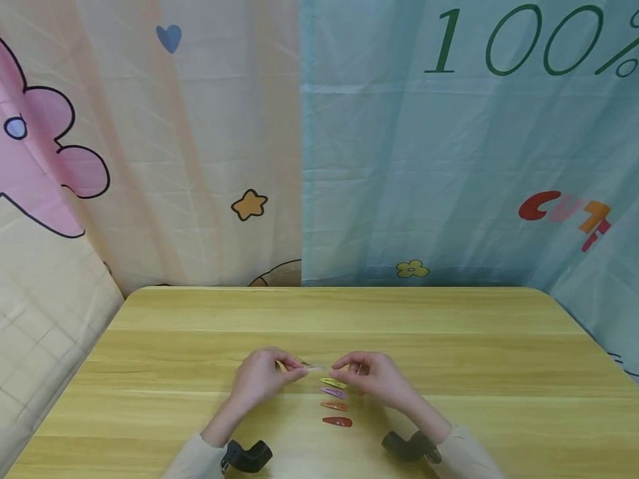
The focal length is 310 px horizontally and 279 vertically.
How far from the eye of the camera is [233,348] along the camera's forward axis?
60.1 centimetres

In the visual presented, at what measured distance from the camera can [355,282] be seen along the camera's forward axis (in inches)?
33.78

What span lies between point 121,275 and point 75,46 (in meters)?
0.552

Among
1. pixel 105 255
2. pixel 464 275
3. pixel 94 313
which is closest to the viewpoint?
pixel 94 313

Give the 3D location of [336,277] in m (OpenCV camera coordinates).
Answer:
(0.043, 0.110, 0.821)

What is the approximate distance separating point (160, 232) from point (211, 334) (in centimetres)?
27.9

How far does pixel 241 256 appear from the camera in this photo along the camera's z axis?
29.68 inches

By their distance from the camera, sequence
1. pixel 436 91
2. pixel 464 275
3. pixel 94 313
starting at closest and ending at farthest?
pixel 436 91
pixel 94 313
pixel 464 275

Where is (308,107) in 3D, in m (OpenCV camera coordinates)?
(-0.021, -0.254, 0.538)

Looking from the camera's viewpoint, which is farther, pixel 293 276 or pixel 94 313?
pixel 293 276

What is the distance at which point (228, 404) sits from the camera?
0.406m

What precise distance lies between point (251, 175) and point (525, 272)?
771mm

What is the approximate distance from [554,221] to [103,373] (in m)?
1.025

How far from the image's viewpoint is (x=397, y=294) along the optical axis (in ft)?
2.404

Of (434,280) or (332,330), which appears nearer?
(332,330)

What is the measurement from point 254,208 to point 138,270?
354 mm

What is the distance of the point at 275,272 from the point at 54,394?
520mm

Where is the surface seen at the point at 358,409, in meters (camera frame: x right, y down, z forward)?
(0.063, 0.309, 0.514)

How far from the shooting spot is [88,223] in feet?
2.176

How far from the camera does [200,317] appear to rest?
0.649m

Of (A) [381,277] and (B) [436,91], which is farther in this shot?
(A) [381,277]

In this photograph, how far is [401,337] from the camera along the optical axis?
62.3 centimetres

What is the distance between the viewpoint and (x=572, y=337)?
66.7 cm
